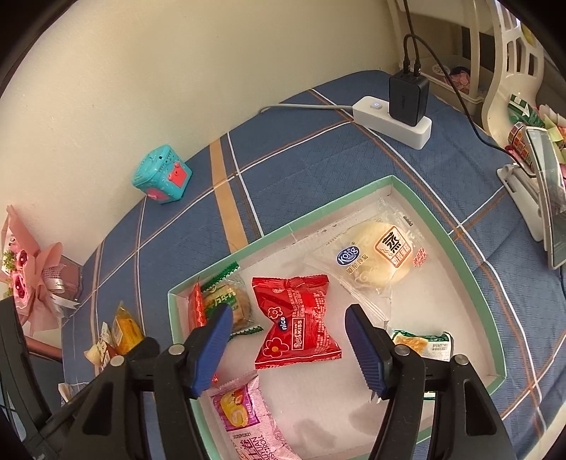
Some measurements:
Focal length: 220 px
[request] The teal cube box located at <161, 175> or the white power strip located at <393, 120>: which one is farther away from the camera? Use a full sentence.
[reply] Ranking the teal cube box located at <161, 175> and the white power strip located at <393, 120> by depth, the farther comes out as the teal cube box.
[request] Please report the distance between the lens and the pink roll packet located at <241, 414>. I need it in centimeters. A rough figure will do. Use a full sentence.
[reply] The distance from the camera to the pink roll packet located at <241, 414> is 14 cm.
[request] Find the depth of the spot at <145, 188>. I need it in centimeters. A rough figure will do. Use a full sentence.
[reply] Seen from the camera, the spot at <145, 188> lies at a depth of 32 cm.
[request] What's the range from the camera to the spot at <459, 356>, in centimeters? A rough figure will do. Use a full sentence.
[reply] Relative to the camera, the spot at <459, 356> sits at a depth of 6 cm.
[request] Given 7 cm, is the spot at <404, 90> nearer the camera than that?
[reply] No.
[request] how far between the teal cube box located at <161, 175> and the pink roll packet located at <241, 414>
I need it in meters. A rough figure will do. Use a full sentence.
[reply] In the real scene, the teal cube box located at <161, 175> and the pink roll packet located at <241, 414> are separated by 0.35 m, point to point.
